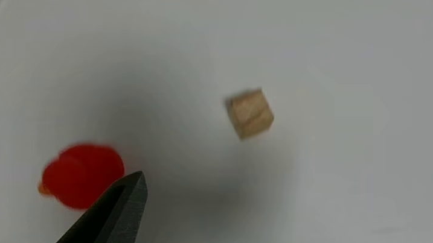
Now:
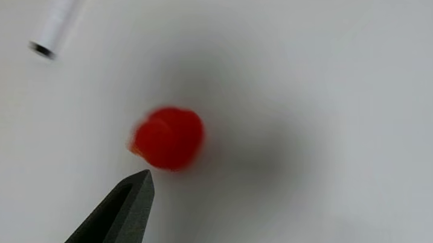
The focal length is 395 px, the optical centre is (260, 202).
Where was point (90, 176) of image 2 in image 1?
[0, 224]
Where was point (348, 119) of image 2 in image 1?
[277, 147]
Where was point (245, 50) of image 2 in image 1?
[167, 81]
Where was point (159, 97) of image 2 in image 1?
[73, 134]
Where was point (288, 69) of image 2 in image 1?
[213, 98]
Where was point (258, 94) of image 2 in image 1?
[183, 126]
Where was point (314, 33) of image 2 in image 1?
[238, 61]
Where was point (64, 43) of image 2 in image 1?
out of view
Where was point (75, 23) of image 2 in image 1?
out of view
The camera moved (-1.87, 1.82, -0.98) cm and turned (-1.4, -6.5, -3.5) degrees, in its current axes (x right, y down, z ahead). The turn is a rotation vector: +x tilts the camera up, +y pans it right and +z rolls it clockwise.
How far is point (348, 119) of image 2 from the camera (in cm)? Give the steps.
In image 1: (277, 147)
Lens distortion: small
Without the rotation = (277, 147) rotated by (1.4, 6.5, 3.5) degrees = (326, 139)
Parallax in x = 326 - 348 = -22 px
Pixels from centre = 326 - 260 = 66 px
Depth = (focal length * move right - pixels from centre * move ahead) / parallax = (395 * (-1.87) - 66 * (-0.98)) / (-22) = (-738.65 - (-64.68)) / (-22) = -673.97 / (-22) = 30.6 cm
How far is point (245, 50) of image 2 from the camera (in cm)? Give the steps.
In image 1: (167, 81)
Lens distortion: small
Without the rotation = (167, 81) rotated by (1.4, 6.5, 3.5) degrees = (220, 69)
Parallax in x = 220 - 245 = -25 px
Pixels from centre = 220 - 260 = -40 px
Depth = (focal length * move right - pixels from centre * move ahead) / parallax = (395 * (-1.87) - (-40) * (-0.98)) / (-25) = (-738.65 - 39.2) / (-25) = -777.85 / (-25) = 31.1 cm
